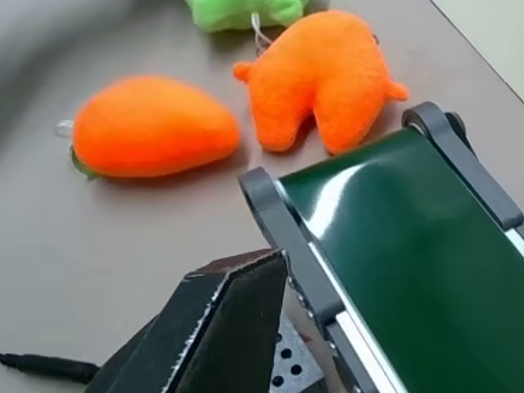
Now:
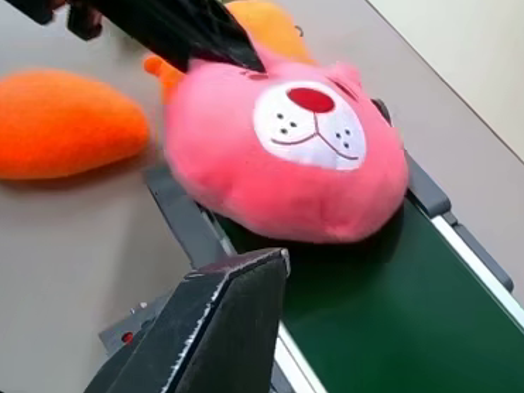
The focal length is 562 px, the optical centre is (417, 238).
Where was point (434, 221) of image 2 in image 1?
[507, 233]
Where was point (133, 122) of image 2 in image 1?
[225, 127]
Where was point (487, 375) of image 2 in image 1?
out of view
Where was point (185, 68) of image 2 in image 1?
moved
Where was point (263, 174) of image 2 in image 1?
moved
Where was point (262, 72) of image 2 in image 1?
moved
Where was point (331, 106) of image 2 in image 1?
moved
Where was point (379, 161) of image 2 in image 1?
moved
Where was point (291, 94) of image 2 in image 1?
moved
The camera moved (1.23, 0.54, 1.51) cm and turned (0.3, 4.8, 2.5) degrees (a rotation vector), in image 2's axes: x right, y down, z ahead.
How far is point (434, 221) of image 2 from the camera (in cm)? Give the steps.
In image 1: (507, 233)
Lens distortion: small
Corrected for the turn = (507, 233) rotated by (-0.3, -4.8, -2.5) degrees = (459, 233)
Shift in x = 459 - 434 = 25 px
Pixels from centre = 459 - 417 = 42 px
Depth = (focal length * move right - pixels from centre * move ahead) / shift = (562 * 1.23 - 42 * 1.51) / 25 = (691.26 - 63.42) / 25 = 627.84 / 25 = 25.1 cm
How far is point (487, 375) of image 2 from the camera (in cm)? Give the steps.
In image 1: out of view, so can't triangulate
Depth by eye: about 21.7 cm
